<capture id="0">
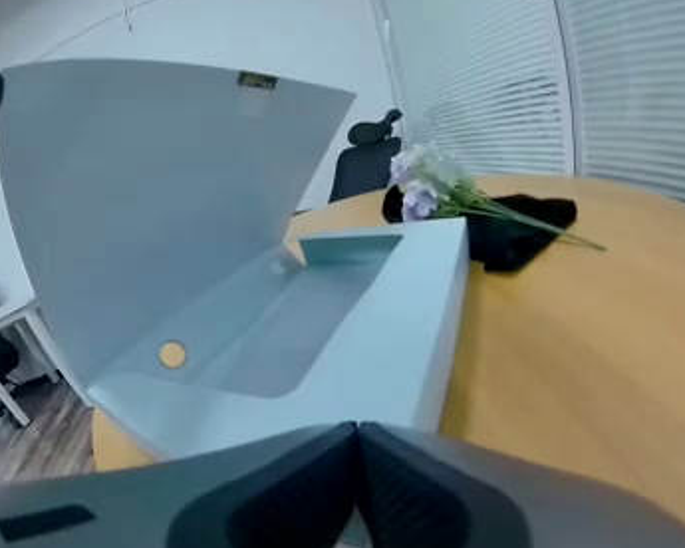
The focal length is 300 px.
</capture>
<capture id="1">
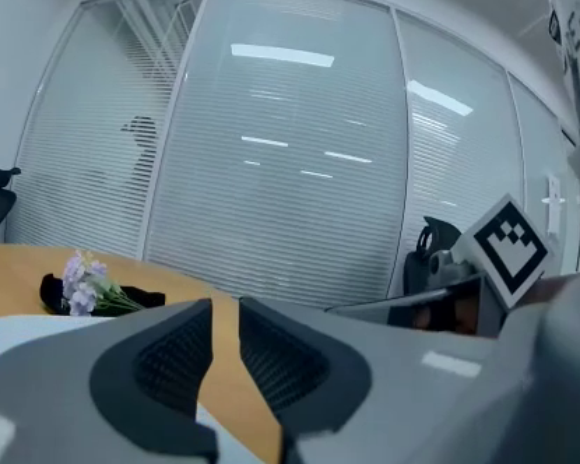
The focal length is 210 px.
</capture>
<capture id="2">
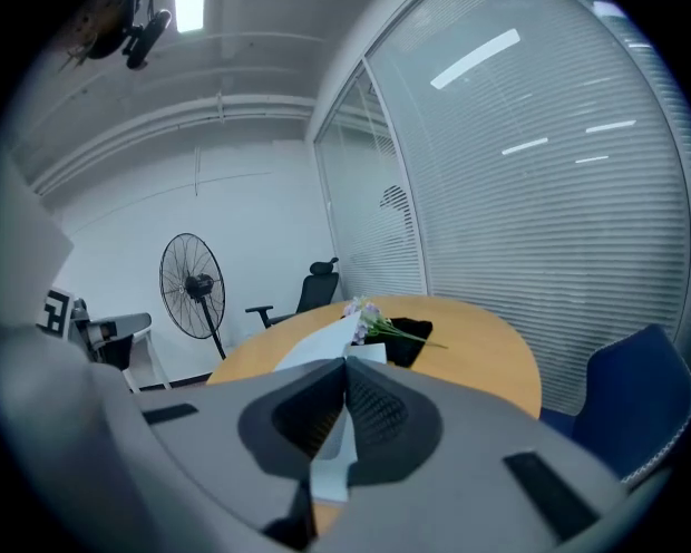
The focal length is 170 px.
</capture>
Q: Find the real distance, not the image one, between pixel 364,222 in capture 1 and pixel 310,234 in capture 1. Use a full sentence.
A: A string stretched from pixel 364,222 in capture 1 to pixel 310,234 in capture 1 would measure 23.5 centimeters.
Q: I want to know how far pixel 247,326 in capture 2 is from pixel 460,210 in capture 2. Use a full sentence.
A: The distance separating pixel 247,326 in capture 2 and pixel 460,210 in capture 2 is roughly 199.5 centimeters.
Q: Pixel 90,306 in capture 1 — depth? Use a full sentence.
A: Looking through the camera, pixel 90,306 in capture 1 is about 27.6 centimeters away.
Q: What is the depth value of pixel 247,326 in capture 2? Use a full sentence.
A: Pixel 247,326 in capture 2 is at a depth of 160.4 centimeters.
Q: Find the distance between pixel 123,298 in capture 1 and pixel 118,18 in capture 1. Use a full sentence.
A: The real-world distance between pixel 123,298 in capture 1 and pixel 118,18 in capture 1 is approximately 160.2 centimeters.
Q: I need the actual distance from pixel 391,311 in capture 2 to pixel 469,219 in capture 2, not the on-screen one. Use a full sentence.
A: The segment joining pixel 391,311 in capture 2 and pixel 469,219 in capture 2 has a length of 51.2 centimeters.
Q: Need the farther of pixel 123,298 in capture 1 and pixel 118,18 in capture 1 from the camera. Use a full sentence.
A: Comparing pixel 118,18 in capture 1 and pixel 123,298 in capture 1, the more distant object is pixel 118,18 in capture 1.
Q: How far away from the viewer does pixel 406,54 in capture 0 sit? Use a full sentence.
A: Looking through the camera, pixel 406,54 in capture 0 is about 122.6 centimeters away.
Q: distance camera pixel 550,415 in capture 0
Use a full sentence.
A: Pixel 550,415 in capture 0 sits 14.3 centimeters from the camera.
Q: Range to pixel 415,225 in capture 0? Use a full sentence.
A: The scene depth at pixel 415,225 in capture 0 is 33.3 centimeters.
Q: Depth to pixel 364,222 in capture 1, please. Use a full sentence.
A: Pixel 364,222 in capture 1 appears at a camera distance of 91.6 centimeters.
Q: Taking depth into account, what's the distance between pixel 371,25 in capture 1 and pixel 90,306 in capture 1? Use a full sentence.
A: The distance separating pixel 371,25 in capture 1 and pixel 90,306 in capture 1 is roughly 163.6 centimeters.
